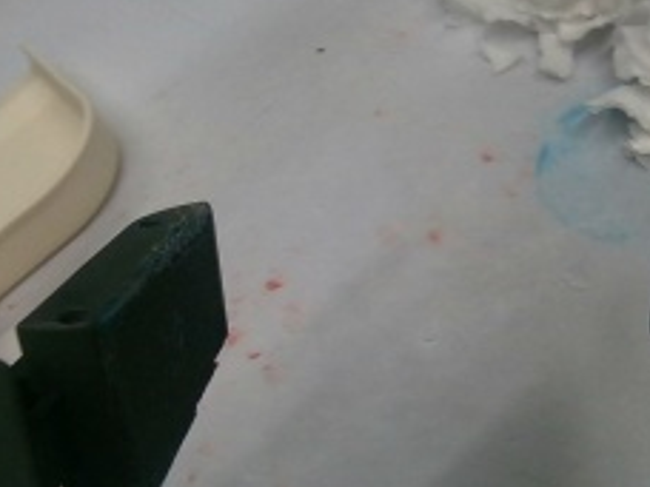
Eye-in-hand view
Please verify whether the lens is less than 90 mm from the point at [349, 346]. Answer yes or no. no
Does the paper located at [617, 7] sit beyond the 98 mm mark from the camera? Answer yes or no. yes
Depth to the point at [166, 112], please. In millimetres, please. Somewhere near 235 mm.
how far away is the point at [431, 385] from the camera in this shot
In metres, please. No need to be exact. Roughly 0.14 m from the viewpoint.
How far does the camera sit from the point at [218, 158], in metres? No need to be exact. Approximately 0.21 m.
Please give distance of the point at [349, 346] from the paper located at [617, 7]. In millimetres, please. About 134 mm.
